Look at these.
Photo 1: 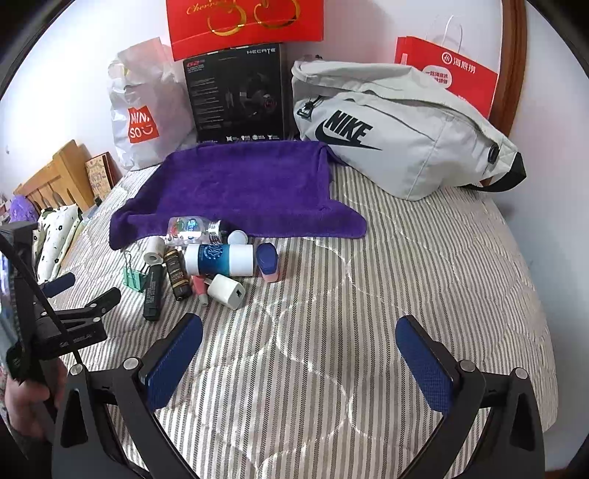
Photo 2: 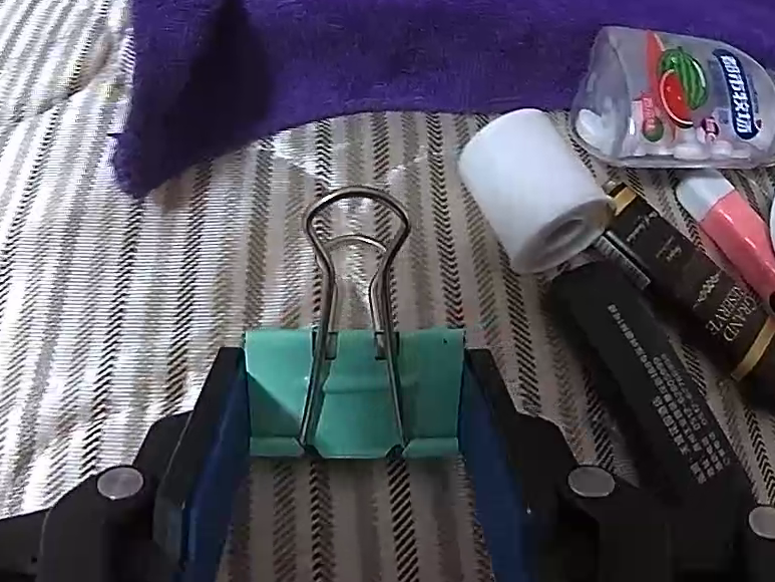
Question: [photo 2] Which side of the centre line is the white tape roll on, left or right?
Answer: Right

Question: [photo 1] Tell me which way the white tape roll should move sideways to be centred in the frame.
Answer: Right

